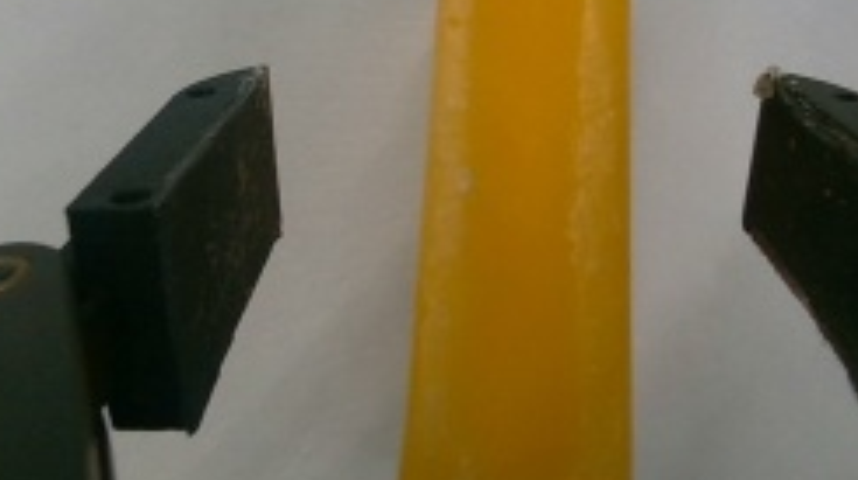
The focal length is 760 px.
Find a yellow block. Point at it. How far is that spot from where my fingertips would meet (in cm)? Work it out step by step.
Where the fingertips would meet: at (499, 107), depth: about 10.8 cm
Yellow block: at (513, 471), depth: about 9.5 cm
Ahead = object depth - fingertip depth = 9.5 - 10.8 = -1.3 cm
Right of the fingertips: about 0.1 cm
Down from the fingertips: about 4.6 cm
Straight-line distance = sqrt(ahead^2 + right^2 + down^2) = sqrt((-1.3)^2 + 0.1^2 + 4.6^2) = 4.8 cm
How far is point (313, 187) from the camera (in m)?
0.172
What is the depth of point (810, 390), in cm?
16.4
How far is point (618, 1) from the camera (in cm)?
11.5
